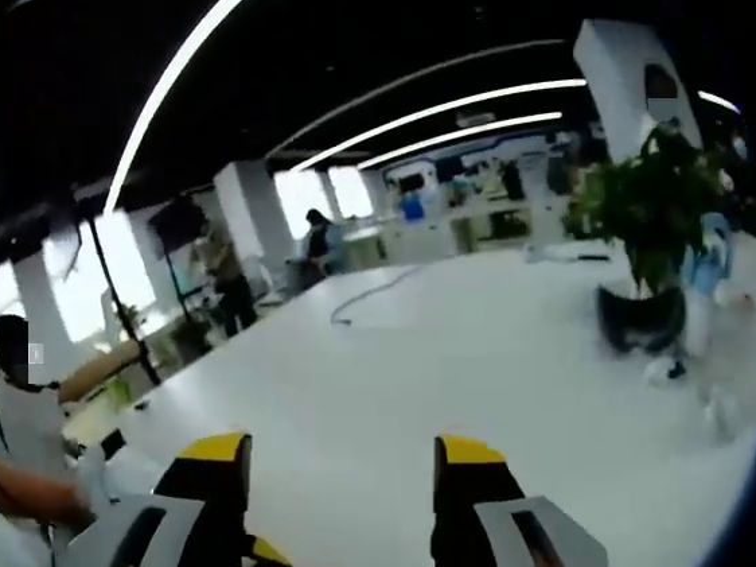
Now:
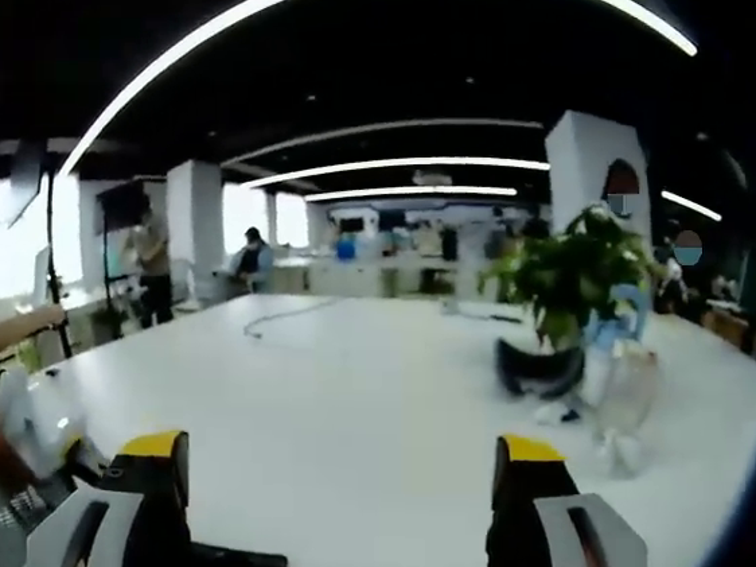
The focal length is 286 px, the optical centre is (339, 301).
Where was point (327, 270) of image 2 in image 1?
[399, 234]
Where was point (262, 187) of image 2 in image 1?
[312, 167]
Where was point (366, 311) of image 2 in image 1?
[450, 272]
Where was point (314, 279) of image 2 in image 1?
[388, 246]
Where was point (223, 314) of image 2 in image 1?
[305, 305]
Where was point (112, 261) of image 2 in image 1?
[181, 278]
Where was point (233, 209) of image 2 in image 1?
[289, 196]
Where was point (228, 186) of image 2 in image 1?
[277, 175]
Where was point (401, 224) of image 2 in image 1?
[459, 170]
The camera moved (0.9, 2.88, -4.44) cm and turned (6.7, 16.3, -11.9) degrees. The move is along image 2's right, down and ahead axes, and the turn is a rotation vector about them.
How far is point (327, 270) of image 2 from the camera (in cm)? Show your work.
Same point in image 1: (399, 234)
Lens distortion: small
With the camera's turn undone = (399, 234) rotated by (-6.7, -16.3, 11.9) degrees = (325, 275)
Shift in y = 275 − 270 = 5 px, too small to triangulate
Depth by eye ≈ 300.5 cm
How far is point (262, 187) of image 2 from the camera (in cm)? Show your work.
Same point in image 1: (312, 167)
Lens distortion: too large to triangulate
Depth by eye ≈ 483.9 cm
